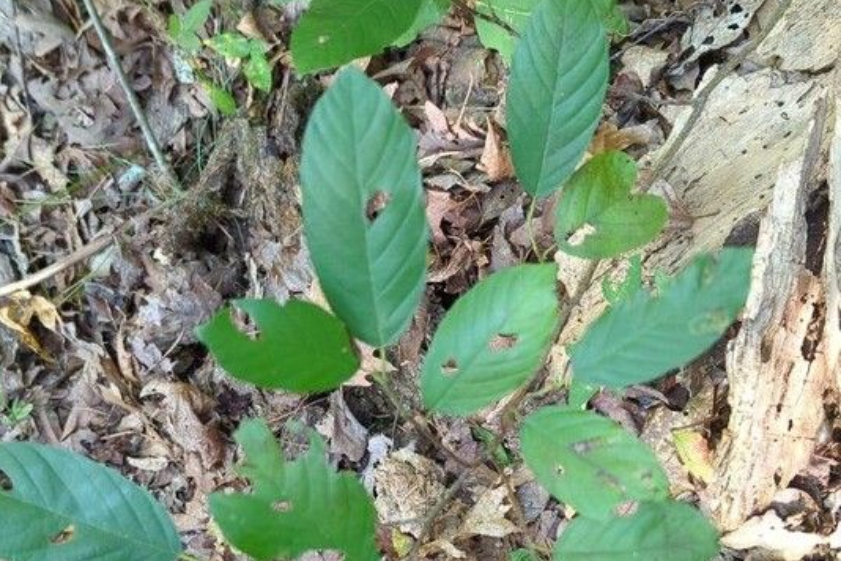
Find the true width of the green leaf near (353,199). Probably around 44 millimetres.
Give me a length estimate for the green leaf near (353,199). Looks like 100 millimetres.
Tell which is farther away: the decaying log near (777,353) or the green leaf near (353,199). The decaying log is further away.
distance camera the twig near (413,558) Roughly 563 millimetres.
